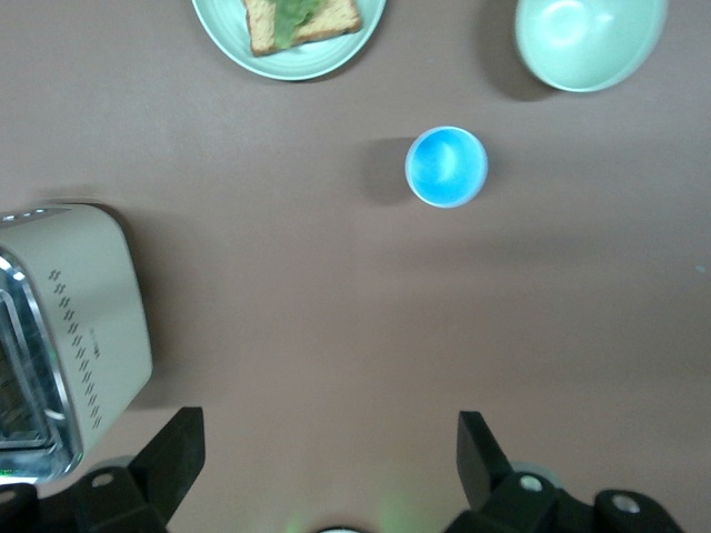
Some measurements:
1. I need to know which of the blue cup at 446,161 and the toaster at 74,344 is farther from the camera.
blue cup
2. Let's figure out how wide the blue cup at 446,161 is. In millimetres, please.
85
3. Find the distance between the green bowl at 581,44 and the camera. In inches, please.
17.7
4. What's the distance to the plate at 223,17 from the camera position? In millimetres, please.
438
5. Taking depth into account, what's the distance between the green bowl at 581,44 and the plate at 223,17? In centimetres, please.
37.4
